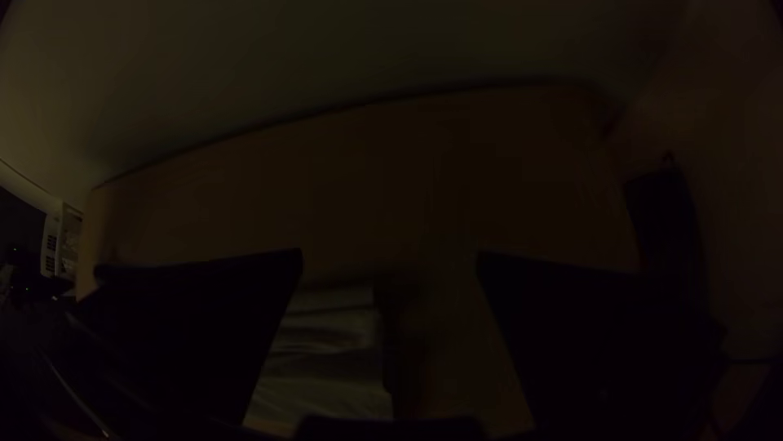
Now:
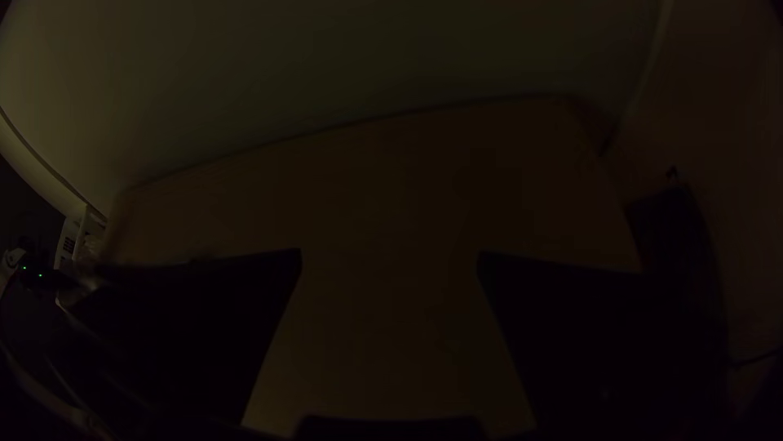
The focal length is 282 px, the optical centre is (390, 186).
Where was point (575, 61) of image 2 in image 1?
[593, 45]
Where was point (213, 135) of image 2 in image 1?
[171, 127]
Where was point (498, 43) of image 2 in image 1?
[509, 18]
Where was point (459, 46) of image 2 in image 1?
[460, 19]
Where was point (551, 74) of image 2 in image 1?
[565, 56]
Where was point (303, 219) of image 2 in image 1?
[273, 234]
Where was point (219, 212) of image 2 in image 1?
[184, 220]
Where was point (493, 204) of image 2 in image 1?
[494, 222]
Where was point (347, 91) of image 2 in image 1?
[318, 71]
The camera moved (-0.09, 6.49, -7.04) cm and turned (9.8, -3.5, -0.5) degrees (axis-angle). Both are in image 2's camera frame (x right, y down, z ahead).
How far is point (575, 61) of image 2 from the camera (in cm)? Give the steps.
Match in image 1: (593, 45)
Lens distortion: too large to triangulate
Depth ≈ 39.3 cm
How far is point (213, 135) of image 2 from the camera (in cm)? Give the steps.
Match in image 1: (171, 127)
Lens distortion: too large to triangulate
Depth ≈ 47.8 cm
